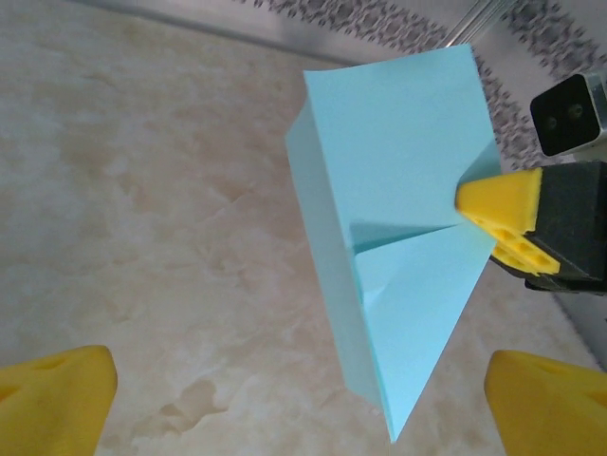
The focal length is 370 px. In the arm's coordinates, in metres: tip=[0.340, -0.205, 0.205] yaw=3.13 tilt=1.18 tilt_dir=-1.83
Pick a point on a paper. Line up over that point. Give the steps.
Paper: at (386, 137)
Where the gripper would land: (140, 452)
Offset right in the picture ~ 0.054 m
Offset up in the picture ~ 0.131 m
Picture right, in the arm's axes = (cos(yaw), sin(yaw)) = (cos(3.13), sin(3.13)) = (-1.000, 0.012)
Picture up, in the arm's axes = (-sin(yaw), cos(yaw)) = (-0.012, -1.000)
Move = offset right * picture right + offset up * picture up = 0.054 * (-1.000, 0.012) + 0.131 * (-0.012, -1.000) = (-0.056, -0.130) m
Goal = tip + move = (0.340, -0.205) + (-0.056, -0.130) = (0.284, -0.335) m
Length of the move = sqrt((-0.056)**2 + (-0.130)**2) = 0.142 m
Lined up before the move (within 0.02 m)? 0.142 >= 0.02, so no
